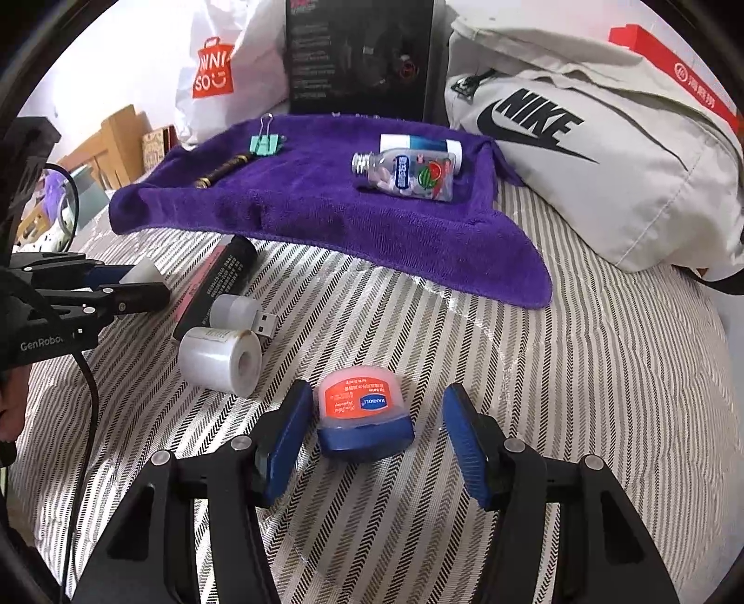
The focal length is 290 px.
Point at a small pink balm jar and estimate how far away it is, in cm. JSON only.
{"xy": [365, 418], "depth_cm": 9.8}
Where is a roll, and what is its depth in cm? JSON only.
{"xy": [218, 359], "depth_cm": 10.2}
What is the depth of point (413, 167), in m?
0.196
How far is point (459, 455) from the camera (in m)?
0.088
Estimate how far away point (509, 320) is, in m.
0.149
